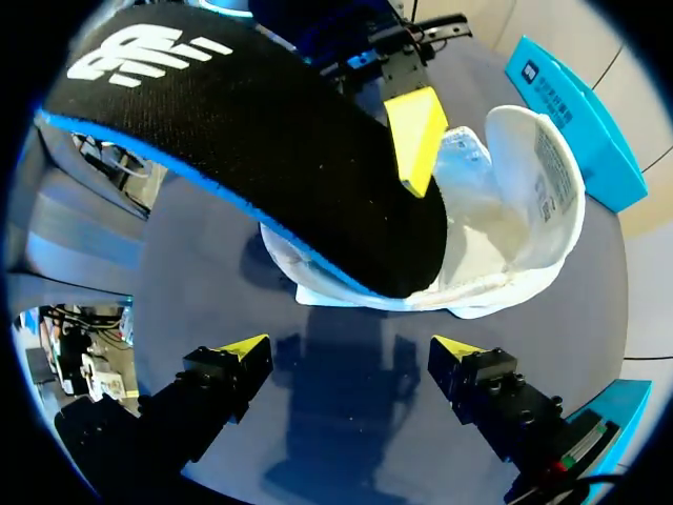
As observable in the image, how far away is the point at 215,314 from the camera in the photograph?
19.1 cm

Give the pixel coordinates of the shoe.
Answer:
(505, 231)

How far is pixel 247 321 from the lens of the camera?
7.49 inches

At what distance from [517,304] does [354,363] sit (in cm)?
18.8

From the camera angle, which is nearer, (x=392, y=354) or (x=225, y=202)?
(x=392, y=354)

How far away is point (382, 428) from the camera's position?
168mm

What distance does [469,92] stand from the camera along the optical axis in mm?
267

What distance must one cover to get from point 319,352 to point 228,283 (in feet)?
0.369

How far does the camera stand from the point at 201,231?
0.688 ft

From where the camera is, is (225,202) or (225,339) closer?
(225,339)

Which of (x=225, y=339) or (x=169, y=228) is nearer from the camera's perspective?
(x=225, y=339)

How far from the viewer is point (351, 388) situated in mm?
178

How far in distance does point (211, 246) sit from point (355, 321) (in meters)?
0.170

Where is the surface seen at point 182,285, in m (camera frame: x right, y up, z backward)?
(-0.191, -0.030, -0.196)

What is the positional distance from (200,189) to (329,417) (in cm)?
29.6

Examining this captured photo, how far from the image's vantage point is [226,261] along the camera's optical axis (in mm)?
203

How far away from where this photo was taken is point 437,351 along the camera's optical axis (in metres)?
0.097

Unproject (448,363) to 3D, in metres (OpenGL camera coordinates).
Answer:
(0.043, -0.046, -0.083)
